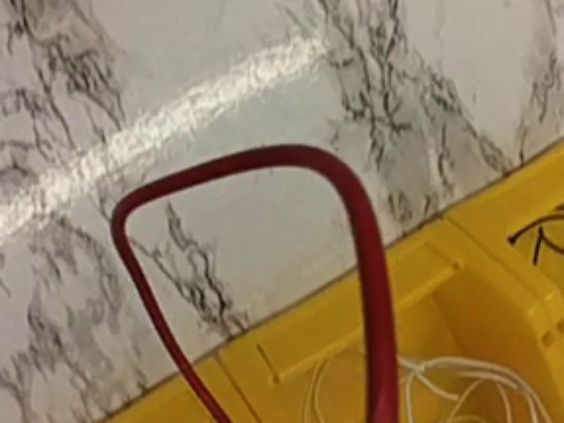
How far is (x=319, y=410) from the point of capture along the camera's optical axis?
313mm

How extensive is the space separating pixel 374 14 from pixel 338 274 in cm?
13.1

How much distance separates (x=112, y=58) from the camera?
0.30 m

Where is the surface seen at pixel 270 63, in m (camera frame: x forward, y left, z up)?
(0.316, 0.006, 0.069)

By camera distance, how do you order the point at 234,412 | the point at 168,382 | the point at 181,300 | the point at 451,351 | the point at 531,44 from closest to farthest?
the point at 234,412 → the point at 168,382 → the point at 181,300 → the point at 451,351 → the point at 531,44

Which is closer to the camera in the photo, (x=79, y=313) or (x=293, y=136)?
(x=79, y=313)

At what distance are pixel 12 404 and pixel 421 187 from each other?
221mm

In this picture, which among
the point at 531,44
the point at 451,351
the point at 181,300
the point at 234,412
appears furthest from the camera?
the point at 531,44

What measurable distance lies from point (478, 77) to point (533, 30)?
5.0 centimetres

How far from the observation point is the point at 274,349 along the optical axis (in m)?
0.27

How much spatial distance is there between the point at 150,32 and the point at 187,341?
141 mm

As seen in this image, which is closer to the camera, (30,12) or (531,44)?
(30,12)

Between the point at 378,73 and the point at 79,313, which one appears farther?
the point at 378,73

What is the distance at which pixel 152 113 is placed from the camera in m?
0.30

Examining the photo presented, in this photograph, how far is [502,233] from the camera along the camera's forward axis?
11.45 inches

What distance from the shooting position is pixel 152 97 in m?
0.30

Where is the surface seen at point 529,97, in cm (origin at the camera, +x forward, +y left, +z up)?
(35.4, -13.6, 6.4)

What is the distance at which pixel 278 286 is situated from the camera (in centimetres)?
31.4

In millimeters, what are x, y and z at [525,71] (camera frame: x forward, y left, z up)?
(354, -134, 79)

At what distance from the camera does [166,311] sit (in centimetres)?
30.0

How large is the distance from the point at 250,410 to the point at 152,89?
0.15 m

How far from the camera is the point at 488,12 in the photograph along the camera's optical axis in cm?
34.9

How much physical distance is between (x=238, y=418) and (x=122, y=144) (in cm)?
12.9
